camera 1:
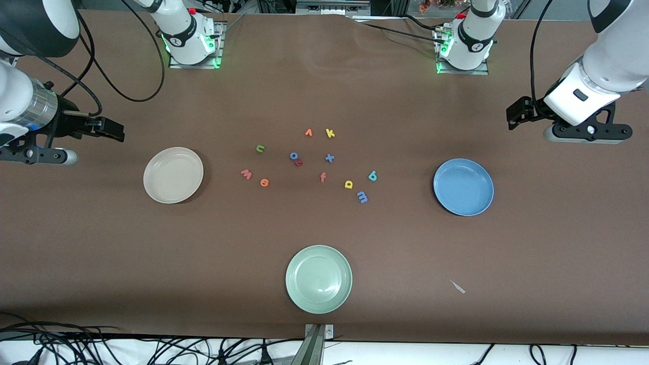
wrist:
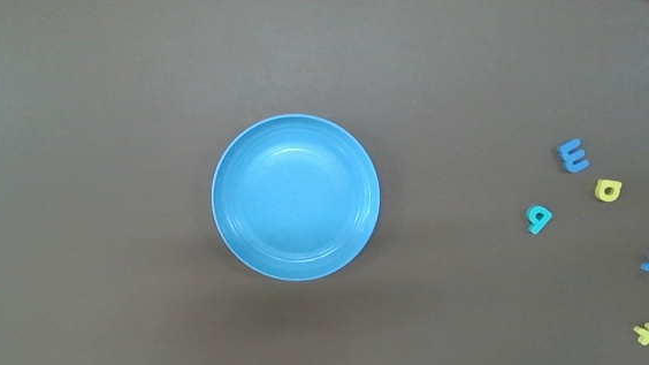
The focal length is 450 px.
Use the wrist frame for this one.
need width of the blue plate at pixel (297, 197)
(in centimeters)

20 cm

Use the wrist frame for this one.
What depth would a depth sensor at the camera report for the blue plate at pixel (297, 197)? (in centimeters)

54 cm

